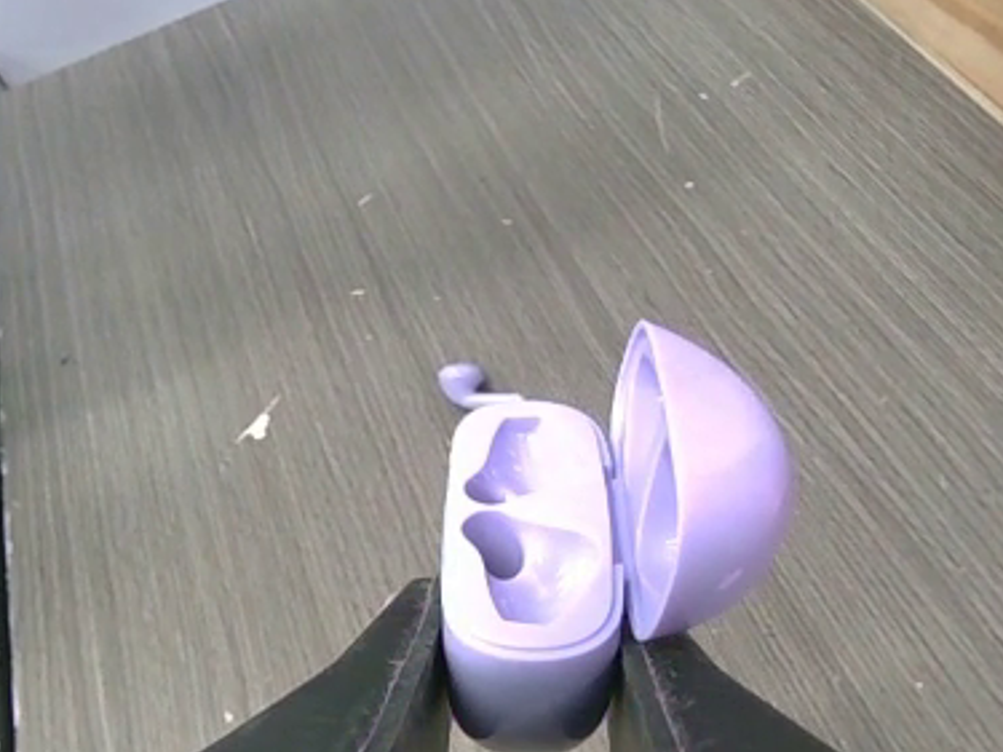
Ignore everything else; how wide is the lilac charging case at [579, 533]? 44mm
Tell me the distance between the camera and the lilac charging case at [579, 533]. 123mm
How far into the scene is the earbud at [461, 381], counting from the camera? 362mm
